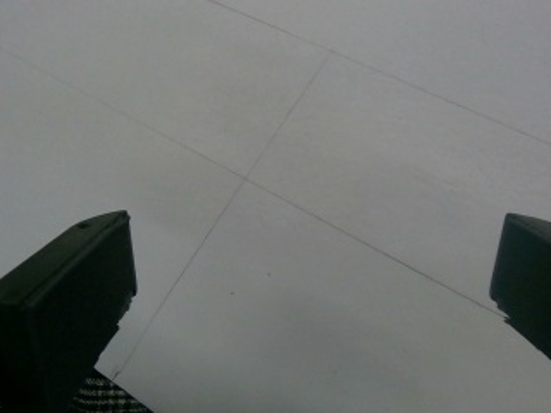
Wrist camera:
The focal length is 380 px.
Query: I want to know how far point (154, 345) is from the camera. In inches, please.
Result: 6.6 inches.
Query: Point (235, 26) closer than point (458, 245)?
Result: Nope.
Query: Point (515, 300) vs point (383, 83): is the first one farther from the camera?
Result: Nope.
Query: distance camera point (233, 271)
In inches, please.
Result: 6.9 inches.
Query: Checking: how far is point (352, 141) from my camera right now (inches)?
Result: 7.7 inches.
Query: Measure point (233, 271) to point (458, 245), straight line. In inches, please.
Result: 4.2 inches.
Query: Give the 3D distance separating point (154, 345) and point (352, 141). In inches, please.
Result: 5.4 inches.
